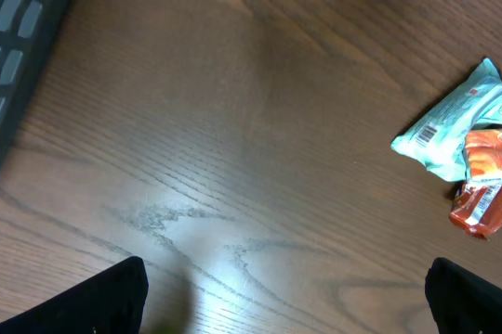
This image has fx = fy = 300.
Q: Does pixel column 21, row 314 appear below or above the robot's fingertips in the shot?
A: below
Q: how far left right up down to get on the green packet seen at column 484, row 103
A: 175 mm right, then 7 mm up
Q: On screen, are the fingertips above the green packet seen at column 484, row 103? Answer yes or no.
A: no
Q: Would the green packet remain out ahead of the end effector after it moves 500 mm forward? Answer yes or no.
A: no
